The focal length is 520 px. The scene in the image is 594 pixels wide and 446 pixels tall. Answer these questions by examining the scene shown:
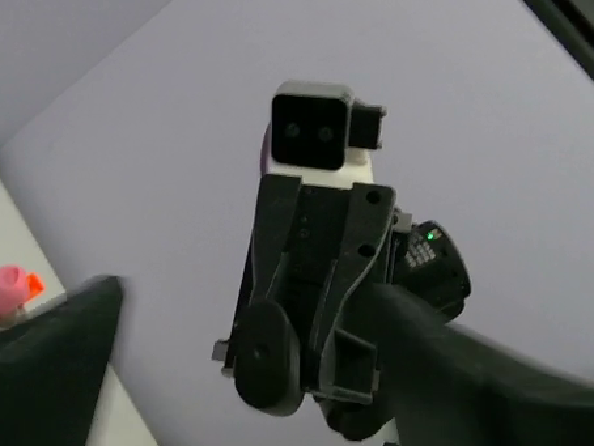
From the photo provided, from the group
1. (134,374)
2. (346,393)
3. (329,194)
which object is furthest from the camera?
(134,374)

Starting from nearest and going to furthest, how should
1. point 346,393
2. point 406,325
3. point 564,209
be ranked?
point 406,325
point 346,393
point 564,209

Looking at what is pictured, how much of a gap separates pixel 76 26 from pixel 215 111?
0.26m

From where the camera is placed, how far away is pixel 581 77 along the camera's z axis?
78.5 cm

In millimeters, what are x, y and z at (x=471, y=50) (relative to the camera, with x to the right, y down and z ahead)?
(269, -267, 816)

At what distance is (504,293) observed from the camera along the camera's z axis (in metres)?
0.78

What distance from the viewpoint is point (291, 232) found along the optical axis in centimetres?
23.4

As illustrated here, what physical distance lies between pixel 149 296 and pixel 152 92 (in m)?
0.36

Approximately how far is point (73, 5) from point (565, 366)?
913 mm

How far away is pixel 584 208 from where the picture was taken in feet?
2.53

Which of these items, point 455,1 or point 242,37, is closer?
point 455,1

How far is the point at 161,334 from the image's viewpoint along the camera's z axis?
2.846ft

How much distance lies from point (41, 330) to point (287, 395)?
92 millimetres

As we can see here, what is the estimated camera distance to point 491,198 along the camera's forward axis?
79.4cm

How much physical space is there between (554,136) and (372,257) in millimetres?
678

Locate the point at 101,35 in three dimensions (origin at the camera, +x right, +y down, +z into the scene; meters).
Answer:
(-0.336, -0.321, 0.865)

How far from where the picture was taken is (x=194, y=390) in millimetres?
853

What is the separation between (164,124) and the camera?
0.89 meters

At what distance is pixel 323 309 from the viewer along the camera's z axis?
0.613 ft

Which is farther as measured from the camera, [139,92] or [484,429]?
[139,92]

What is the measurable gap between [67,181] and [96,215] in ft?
0.28

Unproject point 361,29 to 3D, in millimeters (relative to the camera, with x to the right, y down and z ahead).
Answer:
(104, -314, 848)

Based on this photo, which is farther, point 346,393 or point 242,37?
point 242,37
